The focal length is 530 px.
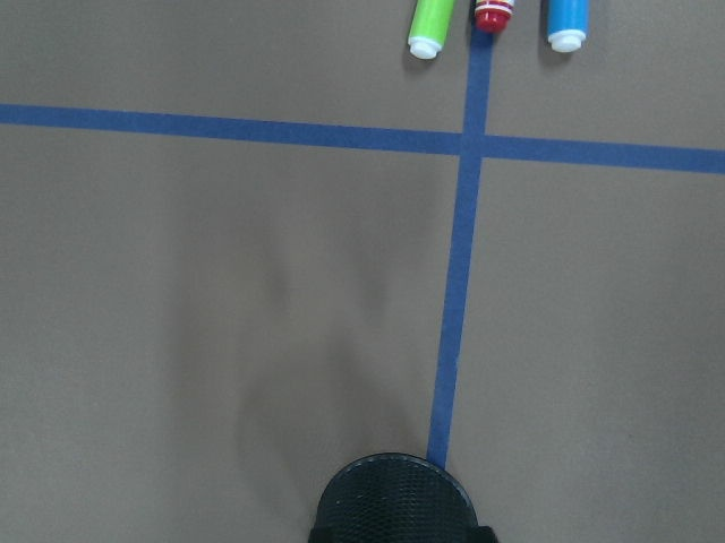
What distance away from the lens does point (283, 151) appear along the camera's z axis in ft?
0.829

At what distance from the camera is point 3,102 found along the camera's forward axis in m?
0.271

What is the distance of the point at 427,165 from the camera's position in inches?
9.60

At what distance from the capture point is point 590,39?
0.228m

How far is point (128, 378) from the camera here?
27.9cm

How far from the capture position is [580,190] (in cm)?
23.6

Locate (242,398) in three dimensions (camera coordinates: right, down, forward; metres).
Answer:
(-0.062, 0.065, 0.271)

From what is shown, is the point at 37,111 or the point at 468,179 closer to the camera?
the point at 468,179

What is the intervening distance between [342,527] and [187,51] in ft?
0.750

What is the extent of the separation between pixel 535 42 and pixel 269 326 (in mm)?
181

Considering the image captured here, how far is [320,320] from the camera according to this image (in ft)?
0.854

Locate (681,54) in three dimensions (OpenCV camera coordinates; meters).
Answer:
(0.136, -0.094, 0.223)

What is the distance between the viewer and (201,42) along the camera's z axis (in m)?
0.252

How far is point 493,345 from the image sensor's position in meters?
0.250

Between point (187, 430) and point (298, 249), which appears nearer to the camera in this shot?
point (298, 249)

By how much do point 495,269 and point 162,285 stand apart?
0.547 feet

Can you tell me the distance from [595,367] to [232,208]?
0.189m

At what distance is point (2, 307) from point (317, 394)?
180 mm

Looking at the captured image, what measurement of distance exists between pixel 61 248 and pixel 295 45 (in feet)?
0.525

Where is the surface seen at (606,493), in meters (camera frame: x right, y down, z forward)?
(0.117, 0.105, 0.251)
